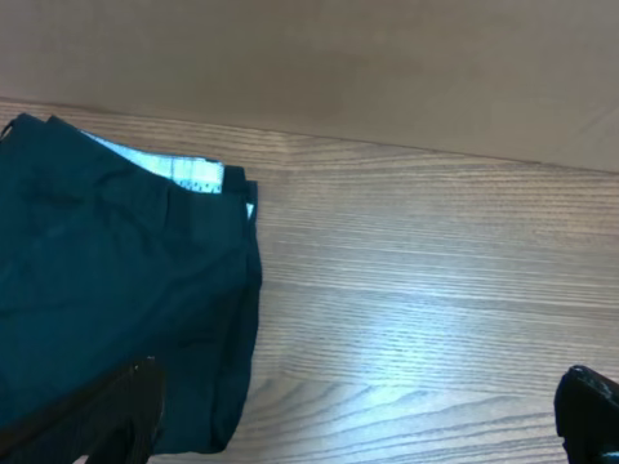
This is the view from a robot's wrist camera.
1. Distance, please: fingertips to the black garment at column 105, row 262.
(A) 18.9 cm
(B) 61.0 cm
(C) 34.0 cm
(C) 34.0 cm
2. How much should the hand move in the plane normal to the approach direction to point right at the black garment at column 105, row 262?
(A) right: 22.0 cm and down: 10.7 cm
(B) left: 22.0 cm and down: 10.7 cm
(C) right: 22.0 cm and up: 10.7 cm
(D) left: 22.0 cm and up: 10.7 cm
(B) left: 22.0 cm and down: 10.7 cm
